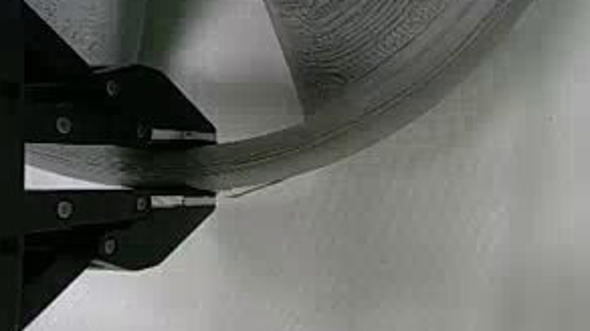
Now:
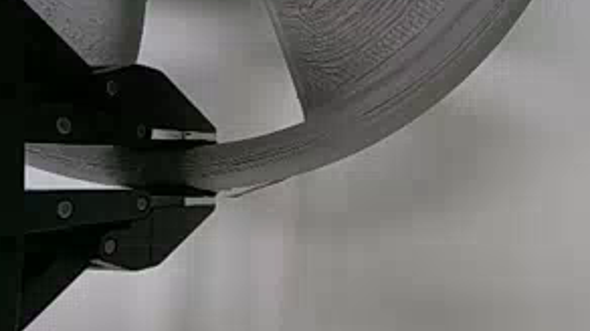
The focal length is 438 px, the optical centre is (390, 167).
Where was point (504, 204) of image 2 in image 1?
out of view
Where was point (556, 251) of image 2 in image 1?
out of view
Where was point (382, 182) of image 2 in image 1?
out of view
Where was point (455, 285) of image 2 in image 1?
out of view
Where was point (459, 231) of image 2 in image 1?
out of view
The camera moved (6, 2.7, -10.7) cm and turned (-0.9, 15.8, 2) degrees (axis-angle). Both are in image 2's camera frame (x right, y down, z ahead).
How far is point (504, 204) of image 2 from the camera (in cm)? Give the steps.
Match in image 1: out of view, so can't triangulate
Estimated depth: about 33.7 cm
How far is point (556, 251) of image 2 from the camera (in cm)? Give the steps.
Match in image 1: out of view, so can't triangulate
Estimated depth: about 34.6 cm
